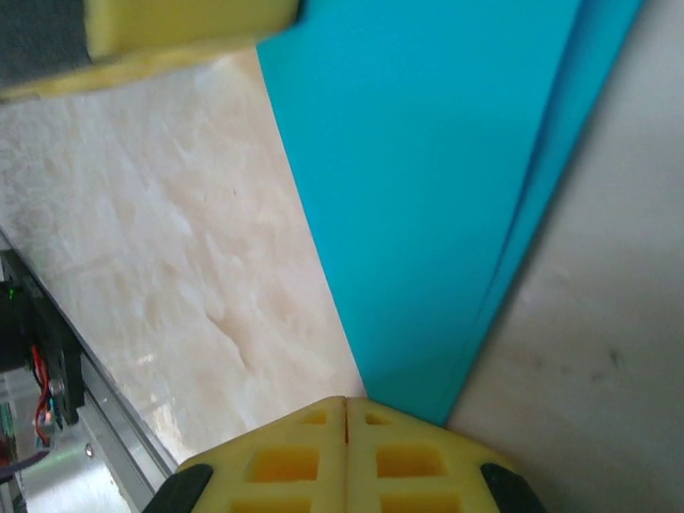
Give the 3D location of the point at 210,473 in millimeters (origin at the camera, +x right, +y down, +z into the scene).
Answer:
(-20, 32, 62)

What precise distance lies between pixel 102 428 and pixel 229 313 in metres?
0.201

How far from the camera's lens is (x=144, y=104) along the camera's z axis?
145 mm

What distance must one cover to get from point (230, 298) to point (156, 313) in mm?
60

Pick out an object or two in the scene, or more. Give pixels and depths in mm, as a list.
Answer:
- turquoise-blue folded paper sheet (428,160): 70 mm

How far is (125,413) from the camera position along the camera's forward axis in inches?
8.87

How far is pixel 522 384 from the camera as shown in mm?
67

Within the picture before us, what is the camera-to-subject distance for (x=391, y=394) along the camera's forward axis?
85mm

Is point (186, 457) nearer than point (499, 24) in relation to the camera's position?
No

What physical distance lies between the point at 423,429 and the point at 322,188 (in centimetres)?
5.1

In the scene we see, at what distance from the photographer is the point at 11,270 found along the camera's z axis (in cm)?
36.3

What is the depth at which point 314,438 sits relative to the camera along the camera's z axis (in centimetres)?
7.2

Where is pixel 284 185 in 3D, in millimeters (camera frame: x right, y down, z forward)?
(-14, -18, 100)

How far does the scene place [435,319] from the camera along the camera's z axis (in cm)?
7.5

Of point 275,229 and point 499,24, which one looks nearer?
point 499,24

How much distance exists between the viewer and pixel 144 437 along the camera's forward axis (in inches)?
8.12

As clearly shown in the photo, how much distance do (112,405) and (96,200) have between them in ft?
0.398

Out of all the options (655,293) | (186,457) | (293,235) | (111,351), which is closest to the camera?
(655,293)
